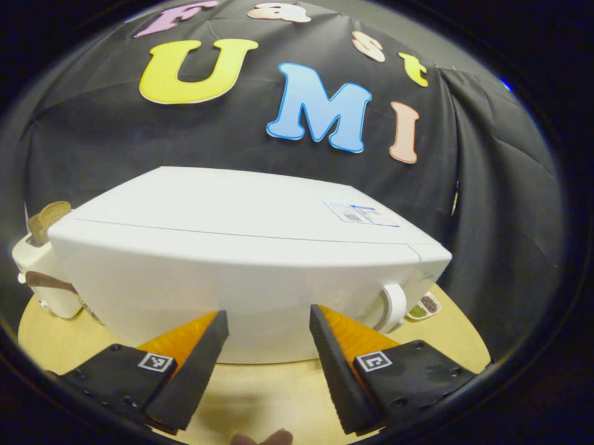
please estimate depth for the white microwave at (244, 259)
Around 116 mm.
What distance separates pixel (330, 167) from the camera?
Somewhere near 643 mm.
Camera-to-pixel (275, 346) range?
Its depth is about 186 mm.
Estimate the real-world distance between the white microwave at (244, 259) and pixel (279, 284).
I'd say 35 mm.
Straight-line distance, pixel (330, 167) to pixel (178, 350)?
roughly 666 mm
Given pixel (304, 254) and pixel (178, 350), return the one farther from the camera.
Pixel (304, 254), I'd say.
